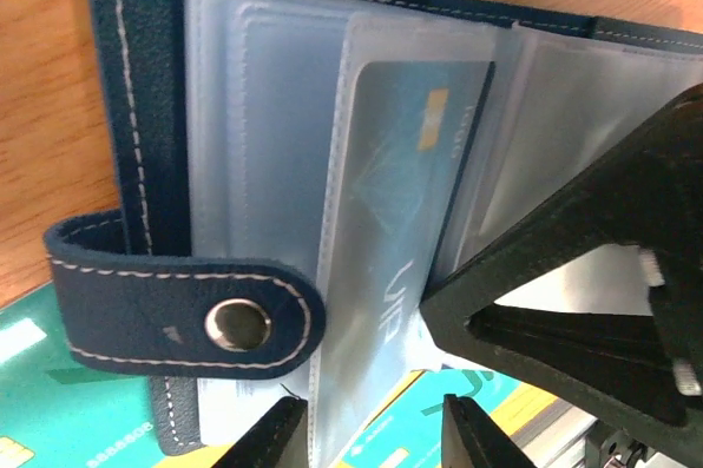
Would cropping away the left half of the photo leave the part of the card holder at x=137, y=15 in it?
(A) yes
(B) no
Answer: B
If you push the card holder at x=137, y=15 toward the centre of the photo, on which side of it are you, right or left?
(A) left
(B) right
Answer: A
